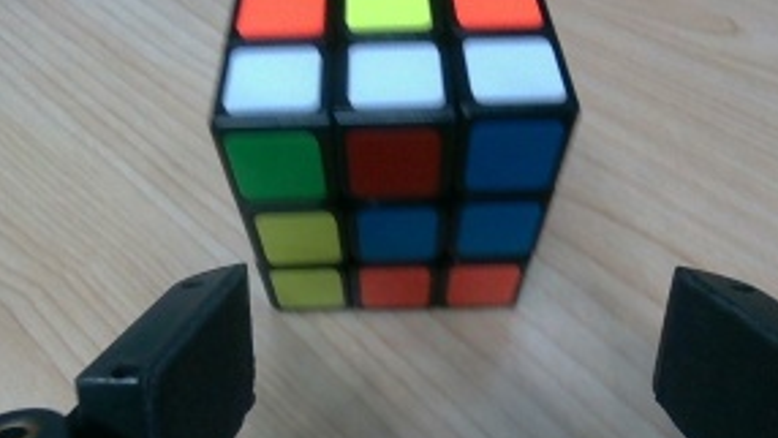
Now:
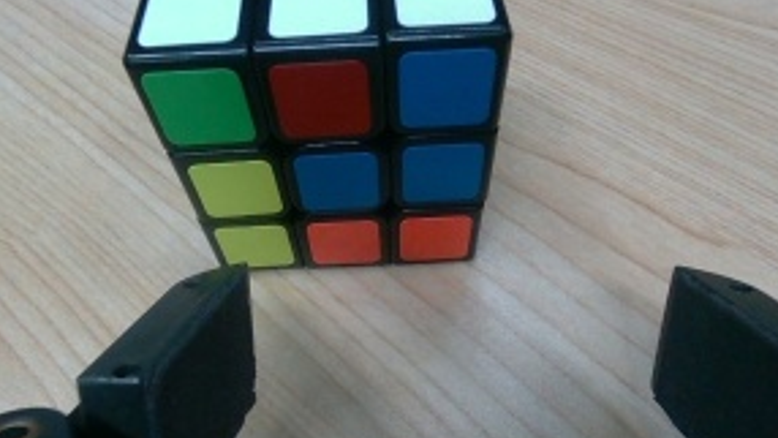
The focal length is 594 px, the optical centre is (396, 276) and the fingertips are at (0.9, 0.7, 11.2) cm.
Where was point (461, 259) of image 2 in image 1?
[504, 306]
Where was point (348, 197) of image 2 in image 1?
[405, 248]
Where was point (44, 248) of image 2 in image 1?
[96, 280]
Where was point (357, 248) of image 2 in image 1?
[406, 293]
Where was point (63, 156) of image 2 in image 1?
[112, 187]
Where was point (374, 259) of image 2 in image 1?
[421, 304]
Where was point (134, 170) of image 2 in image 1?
[183, 204]
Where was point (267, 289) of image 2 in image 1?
[316, 329]
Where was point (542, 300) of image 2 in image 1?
[578, 344]
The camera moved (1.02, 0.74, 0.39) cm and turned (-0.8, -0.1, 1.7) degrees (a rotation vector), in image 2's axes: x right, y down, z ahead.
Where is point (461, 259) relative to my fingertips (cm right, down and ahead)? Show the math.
Match in image 1: (504, 306)
Lens distortion: small
With the camera's turn undone = (504, 306) rotated by (0.8, 0.1, -1.7) degrees = (506, 294)
Shift in x = 506 - 461 = 45 px
Pixels from centre = 506 - 396 = 110 px
Depth = (focal length · move right - pixels from centre · move ahead) / shift = (594 · 1.02 - 110 · 0.39) / 45 = (605.88 - 42.9) / 45 = 562.98 / 45 = 12.5 cm
Right of the camera = (x - centre x) · depth / focal length = (461 - 396) · 12.5 / 594 = 1.4 cm
Down from the camera = (y - centre y) · depth / focal length = (259 - 276) · 12.5 / 594 = -0.4 cm
From the fingertips = (right, down, depth) - fingertips = (1.4, -0.4, 12.5) - (0.9, 0.7, 11.2) = (0.5, -1.1, 1.3) cm
Between the fingers? no
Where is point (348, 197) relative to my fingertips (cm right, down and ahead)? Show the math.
Match in image 1: (405, 248)
Lens distortion: small
With the camera's turn undone = (405, 248) rotated by (0.8, 0.1, -1.7) degrees = (405, 239)
Shift in x = 405 - 348 = 57 px
Pixels from centre = 405 - 396 = 9 px
Depth = (focal length · move right - pixels from centre · move ahead) / shift = (594 · 1.02 - 9 · 0.39) / 57 = (605.88 - 3.51) / 57 = 602.37 / 57 = 10.6 cm
Right of the camera = (x - centre x) · depth / focal length = (348 - 396) · 10.6 / 594 = -0.9 cm
Down from the camera = (y - centre y) · depth / focal length = (197 - 276) · 10.6 / 594 = -1.4 cm
From the fingertips = (right, down, depth) - fingertips = (-0.9, -1.4, 10.6) - (0.9, 0.7, 11.2) = (-1.8, -2.1, -0.6) cm
Between the fingers? no
